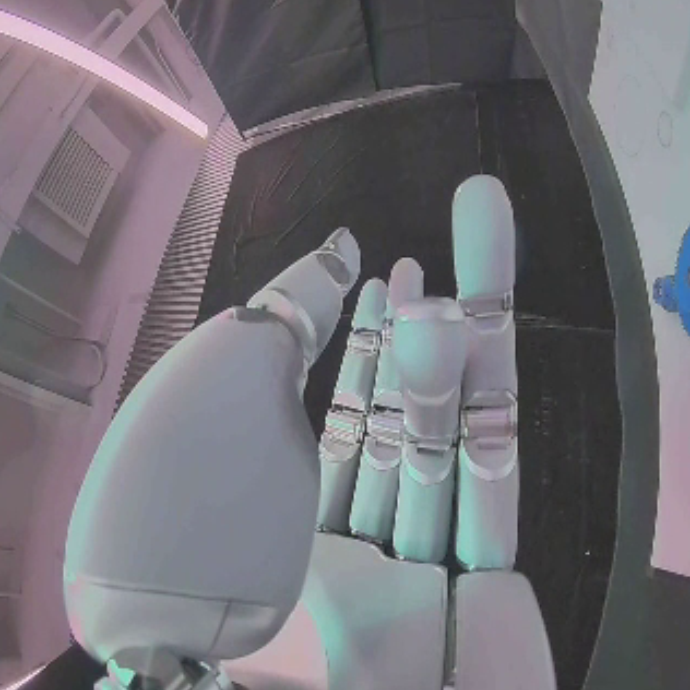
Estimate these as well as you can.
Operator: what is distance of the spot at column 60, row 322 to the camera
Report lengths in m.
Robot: It's roughly 1.162m from the lens.
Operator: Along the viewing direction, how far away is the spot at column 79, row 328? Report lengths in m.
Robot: It's roughly 1.242m from the lens.
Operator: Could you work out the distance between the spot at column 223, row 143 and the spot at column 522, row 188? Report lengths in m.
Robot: That's roughly 1.444m.
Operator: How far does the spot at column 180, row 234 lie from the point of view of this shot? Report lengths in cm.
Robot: It's roughly 128.2cm from the lens.
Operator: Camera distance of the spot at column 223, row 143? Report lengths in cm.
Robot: Estimated at 141.2cm.
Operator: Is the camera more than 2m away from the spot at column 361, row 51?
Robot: nope
